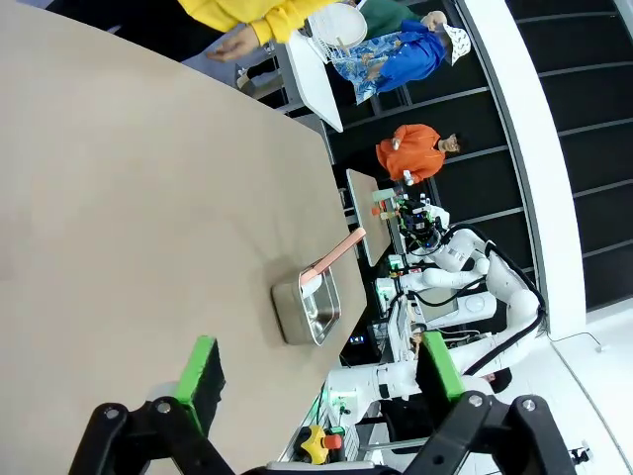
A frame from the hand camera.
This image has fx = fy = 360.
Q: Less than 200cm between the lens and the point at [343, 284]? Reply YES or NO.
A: YES
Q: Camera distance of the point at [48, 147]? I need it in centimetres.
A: 24.0cm
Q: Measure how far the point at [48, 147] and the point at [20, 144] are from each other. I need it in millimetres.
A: 31mm
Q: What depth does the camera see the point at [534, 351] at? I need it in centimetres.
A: 373.7cm
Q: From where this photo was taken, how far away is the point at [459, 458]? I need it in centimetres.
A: 7.9cm
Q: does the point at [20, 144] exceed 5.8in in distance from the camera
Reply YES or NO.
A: YES
